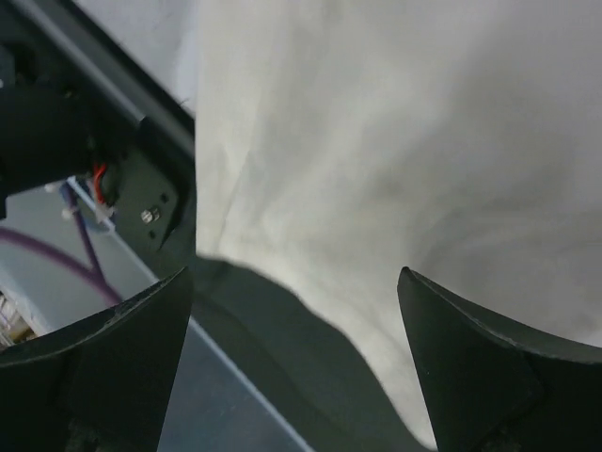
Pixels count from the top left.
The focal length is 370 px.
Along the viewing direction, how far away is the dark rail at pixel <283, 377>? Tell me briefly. 10.1 in.
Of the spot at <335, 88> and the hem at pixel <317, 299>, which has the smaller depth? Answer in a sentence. The closer one is the spot at <335, 88>.
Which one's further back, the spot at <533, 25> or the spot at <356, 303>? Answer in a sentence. The spot at <356, 303> is deeper.
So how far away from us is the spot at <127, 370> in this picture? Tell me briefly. Around 3.7 in.
